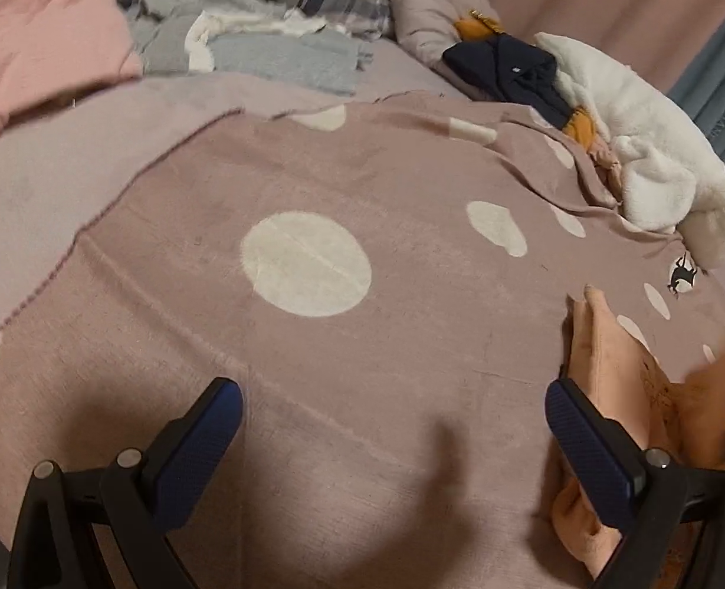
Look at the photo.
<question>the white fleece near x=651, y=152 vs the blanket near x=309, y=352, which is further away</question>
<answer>The white fleece.</answer>
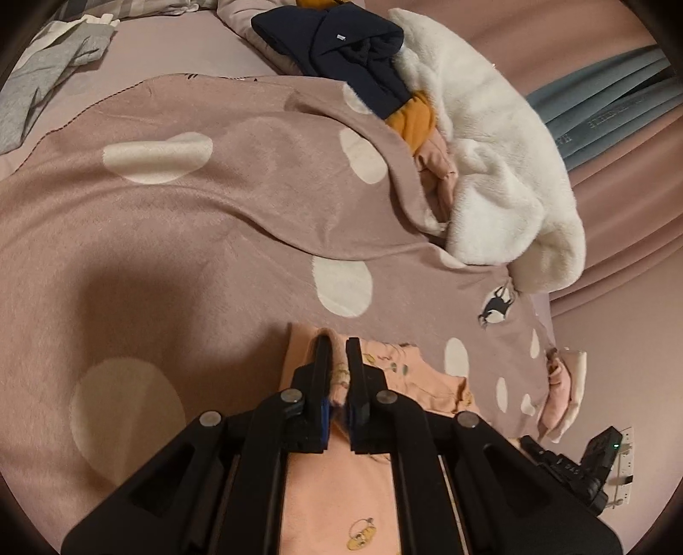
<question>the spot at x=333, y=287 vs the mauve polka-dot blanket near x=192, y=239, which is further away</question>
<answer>The spot at x=333, y=287.</answer>
